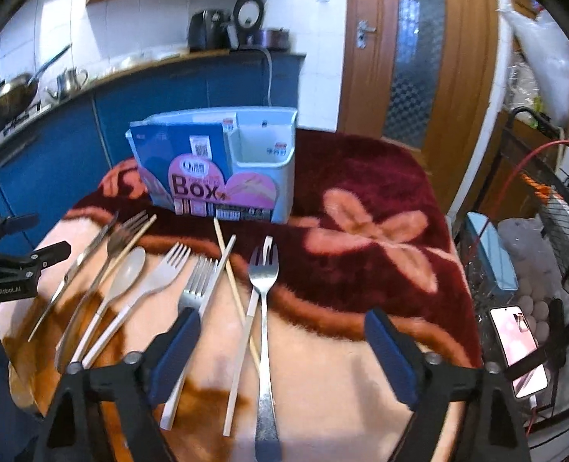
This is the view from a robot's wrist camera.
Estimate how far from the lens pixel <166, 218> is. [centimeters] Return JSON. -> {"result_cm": 25.0}
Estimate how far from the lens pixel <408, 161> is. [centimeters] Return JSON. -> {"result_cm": 38.2}
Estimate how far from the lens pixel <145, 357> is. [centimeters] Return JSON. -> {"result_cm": 6.3}
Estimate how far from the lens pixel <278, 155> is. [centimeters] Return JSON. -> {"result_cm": 25.8}
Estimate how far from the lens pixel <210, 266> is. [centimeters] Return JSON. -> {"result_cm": 20.2}
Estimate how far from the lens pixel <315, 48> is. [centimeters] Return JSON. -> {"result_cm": 113.7}
